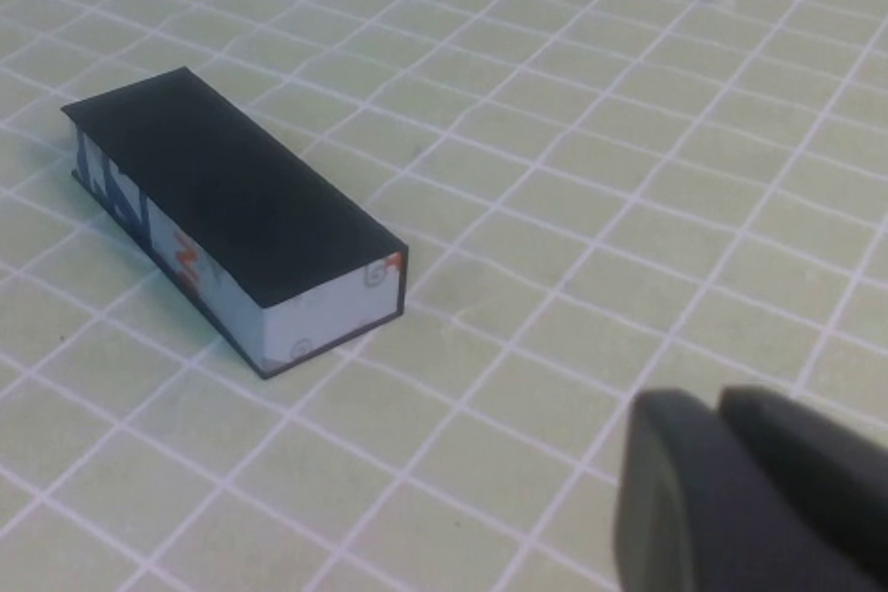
> How much jaw opening does the case at (232, 211) require (centimetres)? A rough figure will do.
7
> Work out how far the case at (232, 211) is from the camera's viewpoint. I need it in centimetres. A rough figure will do.
45
